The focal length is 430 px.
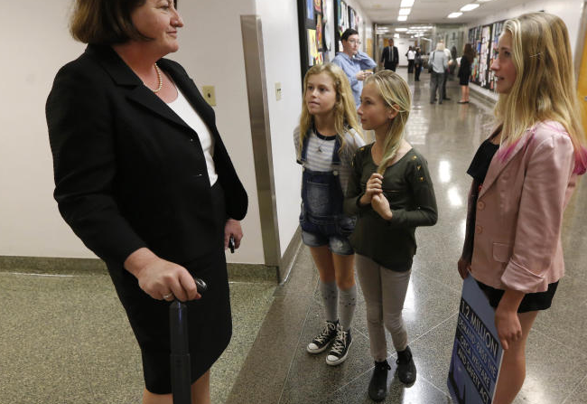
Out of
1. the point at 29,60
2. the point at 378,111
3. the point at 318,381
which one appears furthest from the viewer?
the point at 29,60

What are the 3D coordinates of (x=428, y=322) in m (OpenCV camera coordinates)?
(0.80, 0.71, 2.43)

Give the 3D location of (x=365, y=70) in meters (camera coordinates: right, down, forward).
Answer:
(0.84, -1.51, 4.98)

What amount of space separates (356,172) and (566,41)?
85 cm

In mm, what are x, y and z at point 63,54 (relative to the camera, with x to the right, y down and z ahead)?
(-1425, -912, 2861)

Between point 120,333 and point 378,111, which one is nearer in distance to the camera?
point 378,111

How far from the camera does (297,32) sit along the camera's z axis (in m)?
3.79

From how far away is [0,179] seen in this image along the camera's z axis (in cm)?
324

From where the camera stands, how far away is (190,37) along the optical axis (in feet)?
8.59

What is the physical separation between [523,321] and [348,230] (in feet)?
2.70

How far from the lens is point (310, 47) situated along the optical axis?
413 centimetres

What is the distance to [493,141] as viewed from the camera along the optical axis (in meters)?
1.34

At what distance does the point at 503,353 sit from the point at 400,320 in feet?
1.86

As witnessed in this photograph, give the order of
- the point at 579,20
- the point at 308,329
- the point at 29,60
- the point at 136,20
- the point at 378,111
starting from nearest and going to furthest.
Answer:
the point at 136,20 → the point at 378,111 → the point at 308,329 → the point at 29,60 → the point at 579,20

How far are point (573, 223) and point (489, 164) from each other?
317 cm

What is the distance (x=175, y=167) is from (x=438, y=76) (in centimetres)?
1201

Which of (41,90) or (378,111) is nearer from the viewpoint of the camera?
(378,111)

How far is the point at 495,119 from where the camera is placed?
1.43m

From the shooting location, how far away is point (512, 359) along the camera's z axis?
56.0 inches

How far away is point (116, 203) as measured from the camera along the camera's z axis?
1.09 m

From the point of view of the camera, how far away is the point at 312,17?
4228 mm

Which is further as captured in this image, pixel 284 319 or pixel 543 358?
pixel 284 319

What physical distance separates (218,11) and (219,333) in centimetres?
190
